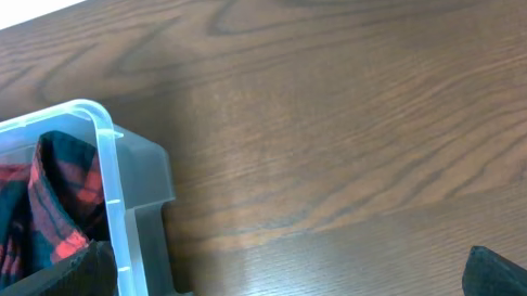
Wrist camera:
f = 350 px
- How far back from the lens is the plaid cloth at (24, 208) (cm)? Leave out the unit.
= 26.1
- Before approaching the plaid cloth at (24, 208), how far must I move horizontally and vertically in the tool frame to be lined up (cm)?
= 19.9 left; 8.1 down
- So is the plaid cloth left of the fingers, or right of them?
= left
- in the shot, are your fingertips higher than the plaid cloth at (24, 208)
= no
